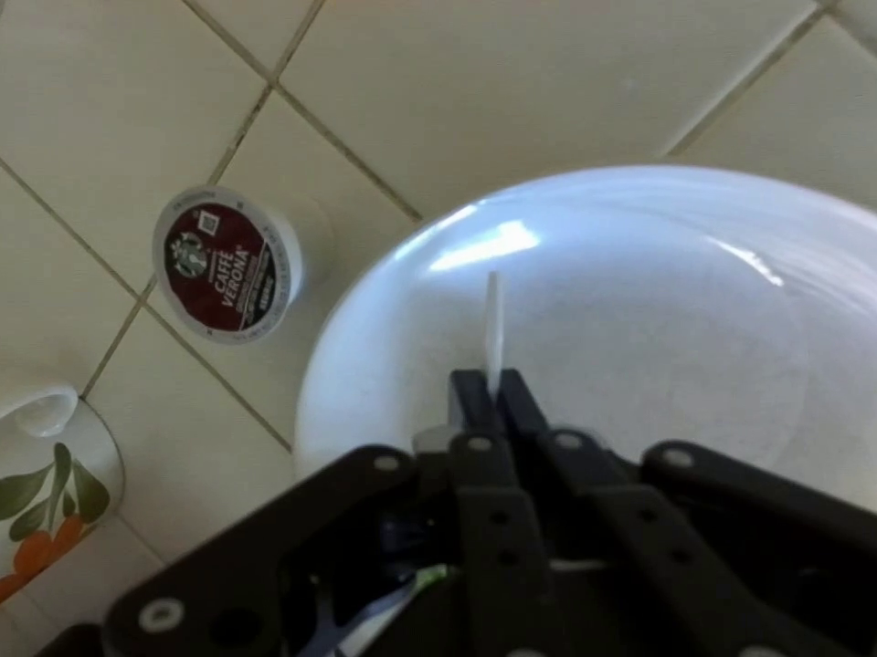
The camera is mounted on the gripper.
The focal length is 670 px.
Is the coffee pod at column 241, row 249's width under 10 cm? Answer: yes
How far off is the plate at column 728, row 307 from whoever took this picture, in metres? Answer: 0.189 m
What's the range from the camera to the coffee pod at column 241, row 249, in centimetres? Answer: 20.4 cm
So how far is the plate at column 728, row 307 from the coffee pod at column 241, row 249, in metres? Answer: 0.142 m
